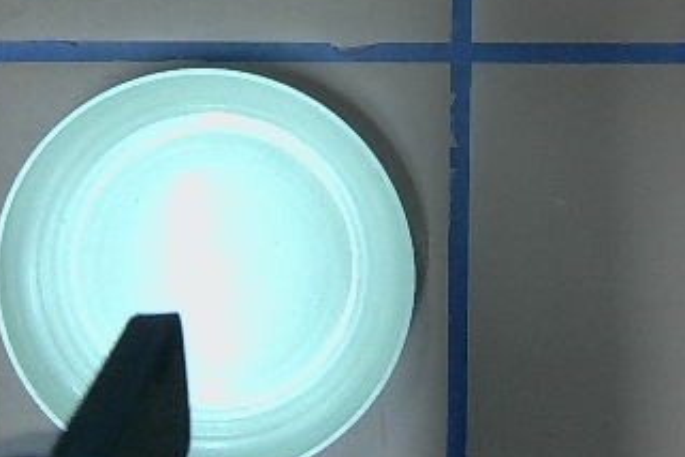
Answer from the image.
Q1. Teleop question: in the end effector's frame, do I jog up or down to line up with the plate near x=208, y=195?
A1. Down.

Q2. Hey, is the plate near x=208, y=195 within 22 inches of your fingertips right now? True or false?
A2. True.

